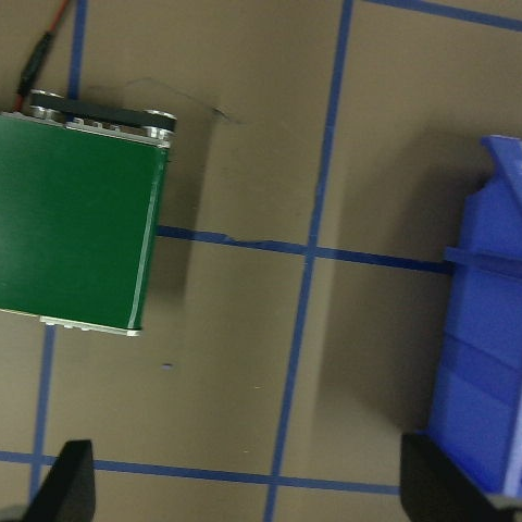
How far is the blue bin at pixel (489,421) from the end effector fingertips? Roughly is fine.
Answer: Distance is 35 centimetres.
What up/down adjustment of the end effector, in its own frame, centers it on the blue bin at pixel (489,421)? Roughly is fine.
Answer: The gripper should go 10 centimetres down.
